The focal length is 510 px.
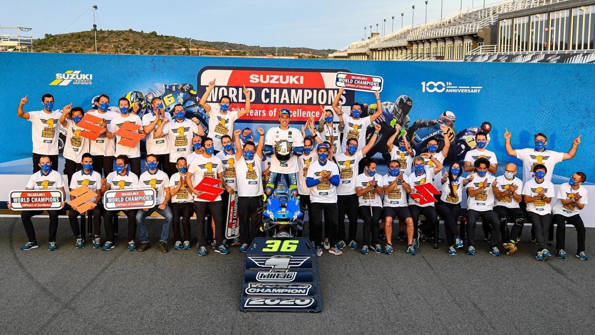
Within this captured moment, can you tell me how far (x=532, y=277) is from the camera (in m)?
7.68

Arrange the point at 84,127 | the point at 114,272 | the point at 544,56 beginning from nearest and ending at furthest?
the point at 114,272, the point at 84,127, the point at 544,56

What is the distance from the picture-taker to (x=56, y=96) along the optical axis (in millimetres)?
10445

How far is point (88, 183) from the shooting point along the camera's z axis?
881 cm

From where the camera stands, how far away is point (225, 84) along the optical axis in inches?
413

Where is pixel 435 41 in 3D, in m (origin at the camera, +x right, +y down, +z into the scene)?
(15.57, -14.15, 58.03)

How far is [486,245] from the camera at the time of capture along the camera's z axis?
9.38 meters

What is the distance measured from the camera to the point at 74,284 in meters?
7.08

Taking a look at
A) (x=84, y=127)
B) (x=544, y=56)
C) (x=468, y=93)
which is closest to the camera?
(x=84, y=127)

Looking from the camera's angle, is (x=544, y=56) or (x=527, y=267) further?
(x=544, y=56)

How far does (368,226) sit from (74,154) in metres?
5.57

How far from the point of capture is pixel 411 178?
360 inches

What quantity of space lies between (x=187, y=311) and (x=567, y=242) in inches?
285

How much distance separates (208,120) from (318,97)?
2310mm

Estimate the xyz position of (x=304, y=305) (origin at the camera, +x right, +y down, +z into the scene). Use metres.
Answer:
(0.09, 1.70, 6.33)

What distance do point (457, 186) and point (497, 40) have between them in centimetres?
3974

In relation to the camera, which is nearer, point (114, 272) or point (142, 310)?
point (142, 310)

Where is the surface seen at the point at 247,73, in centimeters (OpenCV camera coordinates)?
(-103, -191, 1048)

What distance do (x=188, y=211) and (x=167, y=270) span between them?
134 cm

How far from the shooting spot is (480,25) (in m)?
47.2

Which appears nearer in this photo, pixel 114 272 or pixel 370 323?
pixel 370 323

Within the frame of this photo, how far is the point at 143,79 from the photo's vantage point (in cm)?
1054

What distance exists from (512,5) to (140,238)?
4774cm
